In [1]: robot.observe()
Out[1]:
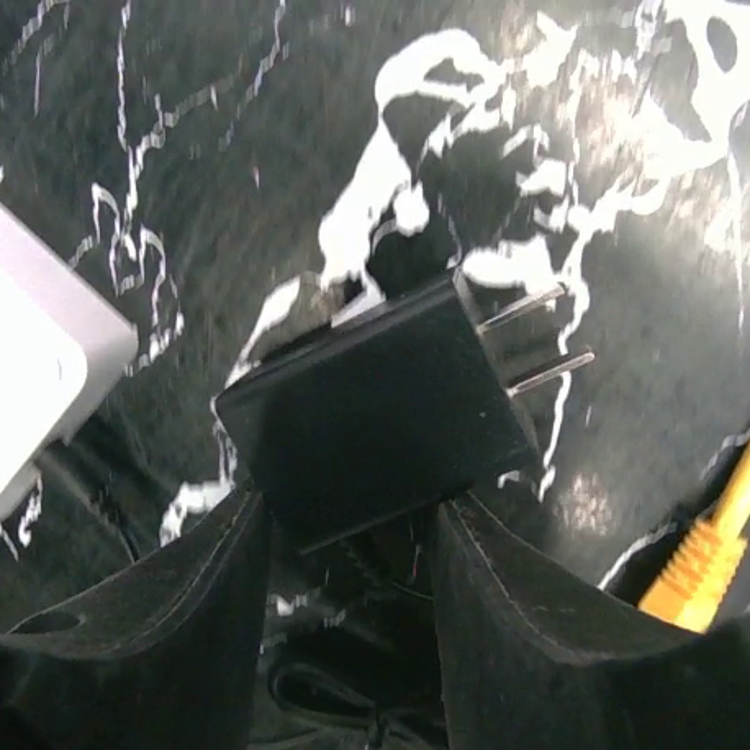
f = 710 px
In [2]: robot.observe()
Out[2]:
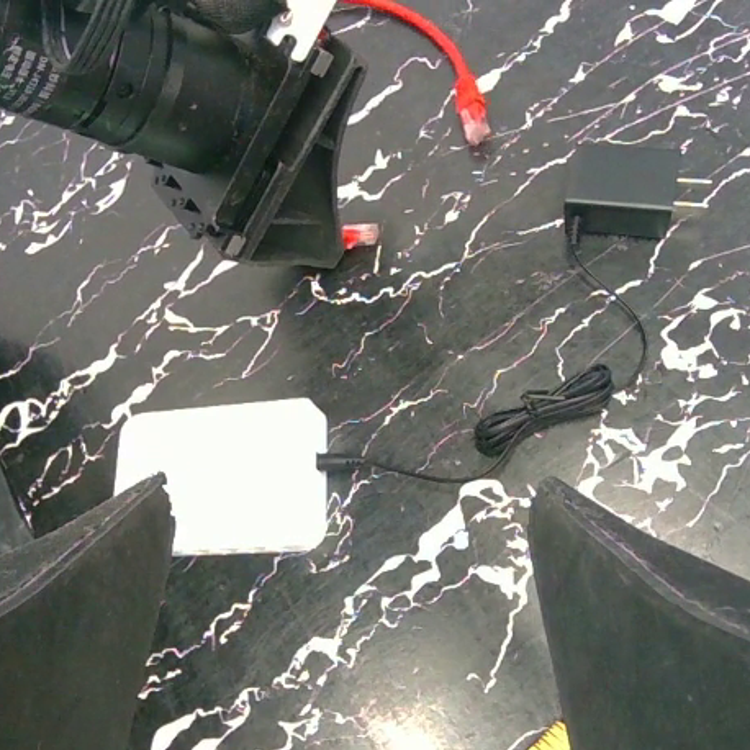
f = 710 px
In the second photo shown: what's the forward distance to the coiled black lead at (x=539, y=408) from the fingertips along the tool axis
4.6 inches.
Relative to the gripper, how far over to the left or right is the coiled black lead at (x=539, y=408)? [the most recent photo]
Right 3.6 inches.
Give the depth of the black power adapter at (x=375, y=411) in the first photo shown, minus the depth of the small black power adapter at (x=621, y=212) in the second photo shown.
-8.1 inches.
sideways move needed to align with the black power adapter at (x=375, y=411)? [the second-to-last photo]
Right 0.4 inches.
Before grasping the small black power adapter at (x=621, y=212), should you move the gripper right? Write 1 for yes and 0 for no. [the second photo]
1
